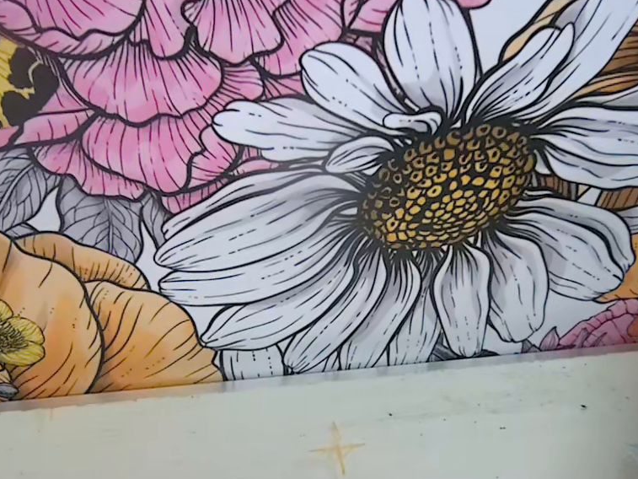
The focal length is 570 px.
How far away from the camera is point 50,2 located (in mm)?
256

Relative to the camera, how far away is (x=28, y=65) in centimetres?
26.8

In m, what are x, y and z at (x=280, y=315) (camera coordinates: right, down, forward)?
(-0.026, 0.049, 0.375)

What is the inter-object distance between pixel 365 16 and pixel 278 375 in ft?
0.776

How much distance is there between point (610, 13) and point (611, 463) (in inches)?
9.64

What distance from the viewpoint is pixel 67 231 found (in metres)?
0.318

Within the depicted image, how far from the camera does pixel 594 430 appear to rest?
14.20 inches

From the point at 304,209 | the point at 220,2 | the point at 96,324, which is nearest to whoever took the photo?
the point at 220,2

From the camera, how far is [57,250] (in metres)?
0.324

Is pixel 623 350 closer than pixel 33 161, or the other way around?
pixel 33 161

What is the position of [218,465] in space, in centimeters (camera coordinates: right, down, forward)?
(-6.0, 12.8, 33.1)

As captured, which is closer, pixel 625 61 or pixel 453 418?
pixel 625 61

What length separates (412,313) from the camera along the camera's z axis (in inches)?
15.38

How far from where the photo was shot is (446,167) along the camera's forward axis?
328 mm

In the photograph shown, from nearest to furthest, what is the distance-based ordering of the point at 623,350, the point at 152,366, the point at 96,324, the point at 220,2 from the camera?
the point at 220,2, the point at 96,324, the point at 152,366, the point at 623,350

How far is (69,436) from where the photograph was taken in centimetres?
34.3

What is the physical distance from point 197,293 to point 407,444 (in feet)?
0.521

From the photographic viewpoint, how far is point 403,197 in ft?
1.098

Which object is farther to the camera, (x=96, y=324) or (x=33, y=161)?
(x=96, y=324)

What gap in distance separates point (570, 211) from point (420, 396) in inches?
5.84

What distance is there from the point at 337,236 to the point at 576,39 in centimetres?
15.8

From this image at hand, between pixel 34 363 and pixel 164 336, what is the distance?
0.283 ft

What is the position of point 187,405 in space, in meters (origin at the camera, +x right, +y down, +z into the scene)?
(-0.086, 0.103, 0.365)
